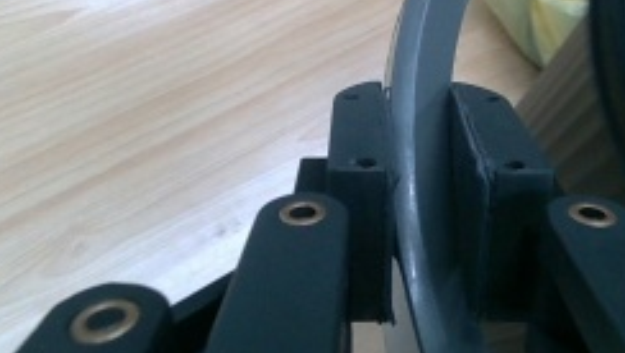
| further back: the point at <147, 95> or the point at <375, 154> | the point at <147, 95> |
| depth of the point at <213, 213> | 37.9 cm |
| the point at <485, 303> range from camera | 8.3 cm |
| direct distance the point at <147, 95>–the point at <431, 103> | 33.9 cm |
